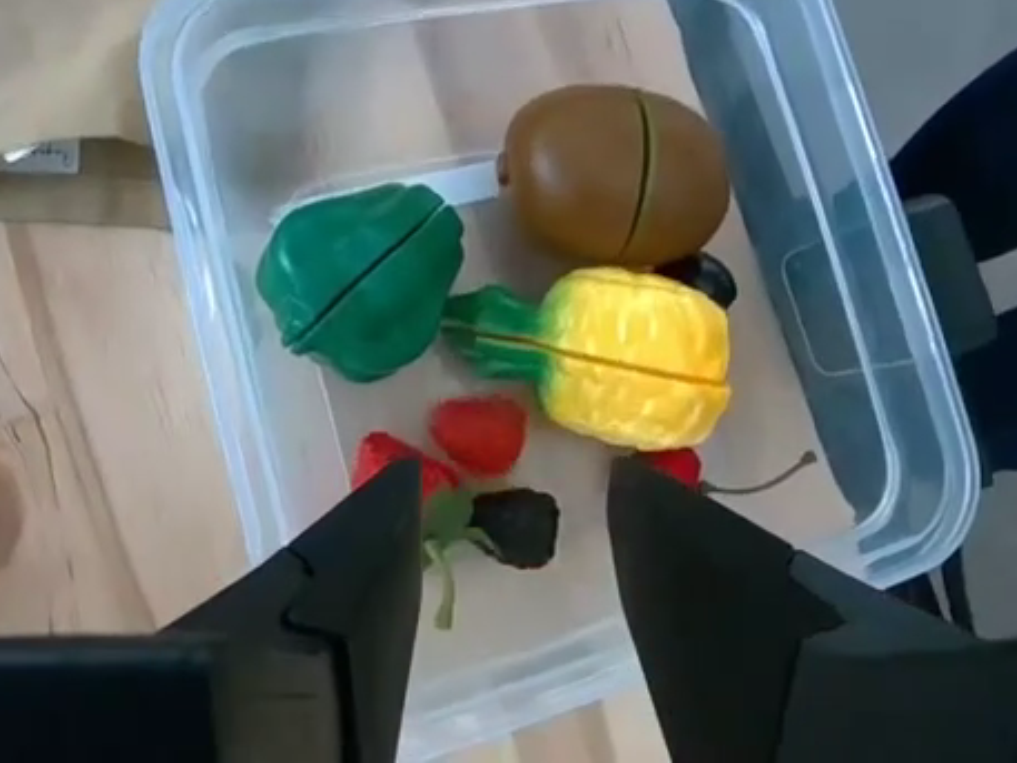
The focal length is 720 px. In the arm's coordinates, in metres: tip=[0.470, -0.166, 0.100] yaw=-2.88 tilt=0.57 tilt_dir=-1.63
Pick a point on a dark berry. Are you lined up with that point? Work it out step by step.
Dark berry: at (521, 526)
Where the gripper would land: (439, 500)
Error right in the image: about 0.024 m
Error up in the image: about -0.007 m
Image right, in the arm's axes = (cos(yaw), sin(yaw)) = (cos(-2.88), sin(-2.88)) = (-0.966, -0.259)
Image up, in the arm's axes = (-sin(yaw), cos(yaw)) = (0.259, -0.966)
Move = error right * image right + error up * image up = 0.024 * (-0.966, -0.259) + (-0.007) * (0.259, -0.966) = (-0.025, 0.001) m
New position = tip + move = (0.470, -0.166) + (-0.025, 0.001) = (0.445, -0.165) m
Distance to move = sqrt((-0.025)^2 + 0.001^2) = 0.025 m
Lined up (within 0.02 m)? 0.025 >= 0.02, so no
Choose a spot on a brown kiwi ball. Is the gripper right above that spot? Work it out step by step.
Brown kiwi ball: at (613, 174)
Where the gripper would land: (439, 500)
Error right in the image: about 0.043 m
Error up in the image: about 0.085 m
Image right, in the arm's axes = (cos(yaw), sin(yaw)) = (cos(-2.88), sin(-2.88)) = (-0.966, -0.259)
Image up, in the arm's axes = (-sin(yaw), cos(yaw)) = (0.259, -0.966)
Move = error right * image right + error up * image up = 0.043 * (-0.966, -0.259) + 0.085 * (0.259, -0.966) = (-0.020, -0.093) m
New position = tip + move = (0.470, -0.166) + (-0.020, -0.093) = (0.450, -0.259) m
Distance to move = sqrt((-0.020)^2 + (-0.093)^2) = 0.095 m
Lined up (within 0.02 m)? 0.095 >= 0.02, so no
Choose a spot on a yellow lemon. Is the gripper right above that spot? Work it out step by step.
Yellow lemon: at (639, 361)
Where the gripper would land: (439, 500)
Error right in the image: about 0.048 m
Error up in the image: about 0.034 m
Image right, in the arm's axes = (cos(yaw), sin(yaw)) = (cos(-2.88), sin(-2.88)) = (-0.966, -0.259)
Image up, in the arm's axes = (-sin(yaw), cos(yaw)) = (0.259, -0.966)
Move = error right * image right + error up * image up = 0.048 * (-0.966, -0.259) + 0.034 * (0.259, -0.966) = (-0.038, -0.045) m
New position = tip + move = (0.470, -0.166) + (-0.038, -0.045) = (0.432, -0.211) m
Distance to move = sqrt((-0.038)^2 + (-0.045)^2) = 0.059 m
Lined up (within 0.02 m)? 0.059 >= 0.02, so no
